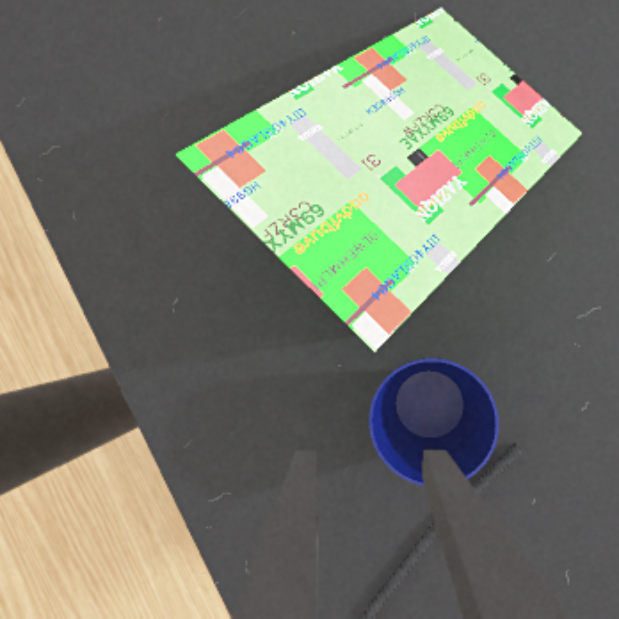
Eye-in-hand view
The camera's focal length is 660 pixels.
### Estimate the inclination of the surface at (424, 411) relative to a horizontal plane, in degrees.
0°

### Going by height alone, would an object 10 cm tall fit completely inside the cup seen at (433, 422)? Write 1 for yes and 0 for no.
0

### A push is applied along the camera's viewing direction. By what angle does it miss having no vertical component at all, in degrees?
81°

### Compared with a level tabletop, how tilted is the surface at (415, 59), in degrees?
42°

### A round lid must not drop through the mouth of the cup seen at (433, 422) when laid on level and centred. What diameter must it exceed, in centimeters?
6 cm

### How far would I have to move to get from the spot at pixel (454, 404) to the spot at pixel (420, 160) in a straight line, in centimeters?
14 cm

